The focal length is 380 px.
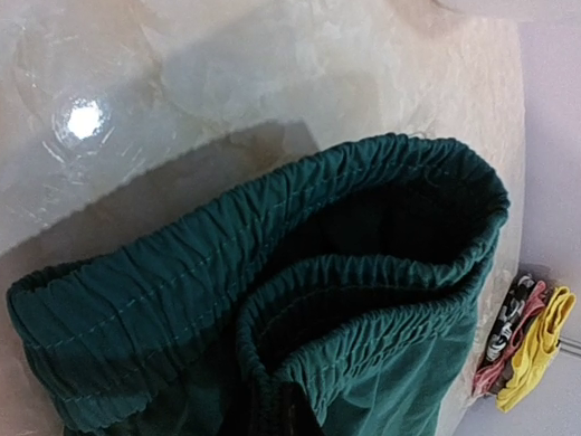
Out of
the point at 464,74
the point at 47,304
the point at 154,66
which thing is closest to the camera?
the point at 47,304

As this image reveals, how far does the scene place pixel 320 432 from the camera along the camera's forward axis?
0.070 meters

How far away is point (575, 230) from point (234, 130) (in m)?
0.754

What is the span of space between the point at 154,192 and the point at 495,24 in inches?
15.80

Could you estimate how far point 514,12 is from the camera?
0.182 meters

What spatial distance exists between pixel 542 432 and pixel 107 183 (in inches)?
42.37

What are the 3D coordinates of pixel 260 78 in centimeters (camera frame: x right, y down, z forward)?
(-1.1, -5.2, 13.6)

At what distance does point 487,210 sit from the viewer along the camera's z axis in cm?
12.8

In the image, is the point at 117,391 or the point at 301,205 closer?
the point at 117,391

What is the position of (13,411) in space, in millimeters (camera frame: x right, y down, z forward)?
(-90, 66, 91)

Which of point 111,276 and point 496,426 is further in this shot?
point 496,426

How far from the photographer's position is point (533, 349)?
0.638 m

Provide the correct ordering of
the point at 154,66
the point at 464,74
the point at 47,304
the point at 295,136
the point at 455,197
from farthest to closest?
1. the point at 464,74
2. the point at 295,136
3. the point at 455,197
4. the point at 154,66
5. the point at 47,304

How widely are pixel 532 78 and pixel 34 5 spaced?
617 millimetres

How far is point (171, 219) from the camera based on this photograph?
0.401 feet

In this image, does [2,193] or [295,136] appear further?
[295,136]

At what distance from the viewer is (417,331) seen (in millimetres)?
114

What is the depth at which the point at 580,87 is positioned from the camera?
17.00 inches

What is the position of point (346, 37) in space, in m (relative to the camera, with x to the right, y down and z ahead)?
(0.028, -0.085, 0.165)

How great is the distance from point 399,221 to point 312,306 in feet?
0.181

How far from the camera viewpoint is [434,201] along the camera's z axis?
13.8 centimetres

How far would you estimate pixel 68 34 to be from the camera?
83 millimetres
